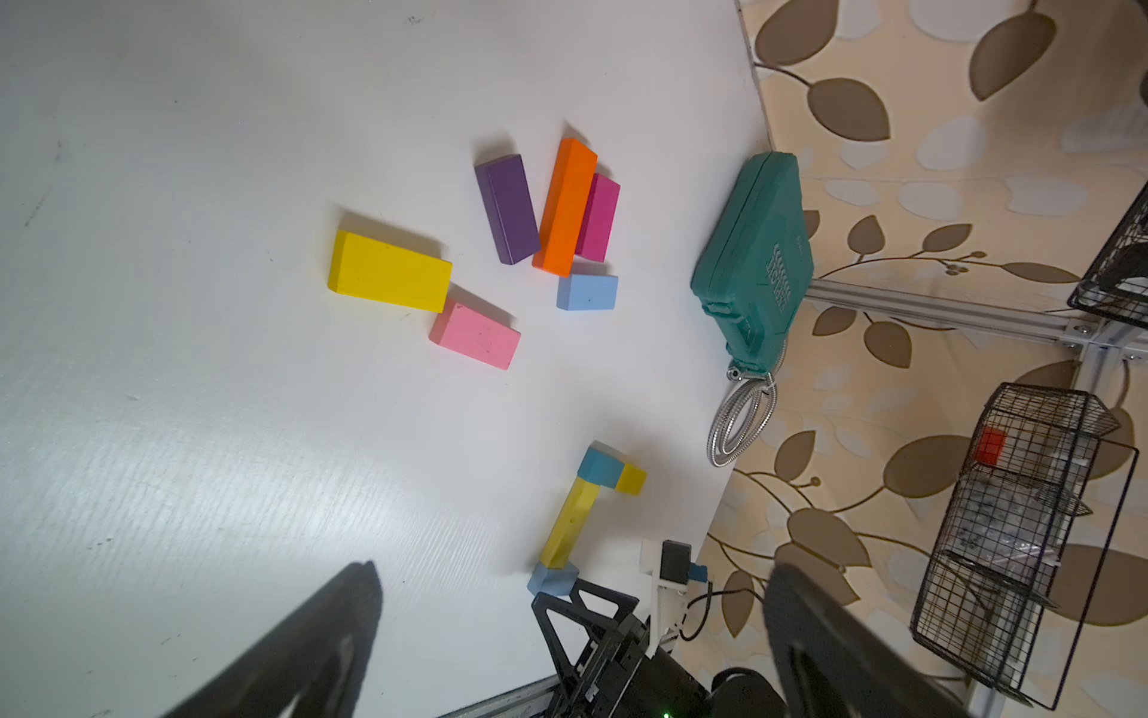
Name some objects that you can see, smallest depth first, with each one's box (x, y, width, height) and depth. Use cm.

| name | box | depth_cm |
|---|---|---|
| yellow block | [329, 231, 123, 82] | 20.8 |
| purple block | [475, 154, 66, 110] | 25.5 |
| pink block | [429, 300, 92, 70] | 25.8 |
| orange block | [533, 138, 65, 139] | 28.9 |
| pink block | [576, 174, 44, 88] | 31.9 |
| blue block | [557, 274, 61, 37] | 32.4 |
| yellow block | [540, 477, 61, 92] | 40.6 |
| blue block | [577, 446, 48, 43] | 41.3 |
| teal plastic case | [691, 152, 122, 221] | 46.3 |
| yellow block | [615, 464, 32, 31] | 46.7 |
| black wire basket | [910, 384, 209, 326] | 51.5 |
| coiled gray cable | [708, 345, 78, 122] | 65.9 |

